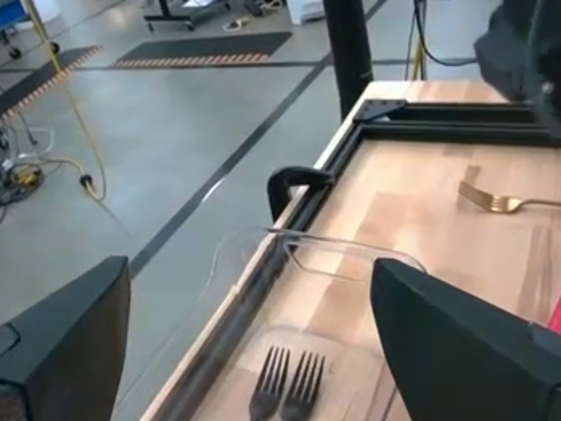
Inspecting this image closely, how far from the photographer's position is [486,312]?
0.277ft

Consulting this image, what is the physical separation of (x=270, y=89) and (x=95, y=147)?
1.074 metres

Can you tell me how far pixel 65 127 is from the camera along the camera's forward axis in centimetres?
321.2

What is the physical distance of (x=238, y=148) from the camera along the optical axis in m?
2.569

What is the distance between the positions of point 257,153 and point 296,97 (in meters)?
0.569

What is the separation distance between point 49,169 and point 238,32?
1930 millimetres

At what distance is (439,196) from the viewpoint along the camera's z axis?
0.610m

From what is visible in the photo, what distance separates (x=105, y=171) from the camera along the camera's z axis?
264.0cm

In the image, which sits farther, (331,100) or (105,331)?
(331,100)

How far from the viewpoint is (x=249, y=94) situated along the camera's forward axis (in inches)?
120.83

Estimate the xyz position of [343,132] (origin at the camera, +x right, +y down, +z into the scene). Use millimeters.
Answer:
(83, -107, 727)

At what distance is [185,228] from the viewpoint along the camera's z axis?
6.970 feet

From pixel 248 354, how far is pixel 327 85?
8.572 ft

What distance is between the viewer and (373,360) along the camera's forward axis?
0.451m

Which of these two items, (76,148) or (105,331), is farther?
(76,148)

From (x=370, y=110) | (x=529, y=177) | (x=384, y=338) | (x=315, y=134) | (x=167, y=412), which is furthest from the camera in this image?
(x=315, y=134)

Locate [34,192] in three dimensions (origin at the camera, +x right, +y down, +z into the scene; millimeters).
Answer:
(-1299, -96, 2598)

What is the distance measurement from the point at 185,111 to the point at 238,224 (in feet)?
4.014

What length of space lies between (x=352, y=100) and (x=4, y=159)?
2.128 meters

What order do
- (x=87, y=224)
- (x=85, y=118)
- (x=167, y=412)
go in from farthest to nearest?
(x=85, y=118) → (x=87, y=224) → (x=167, y=412)

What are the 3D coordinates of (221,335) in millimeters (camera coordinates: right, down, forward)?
(-56, 114, 480)

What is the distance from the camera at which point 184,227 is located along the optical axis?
212.7 cm

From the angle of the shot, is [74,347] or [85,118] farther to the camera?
[85,118]
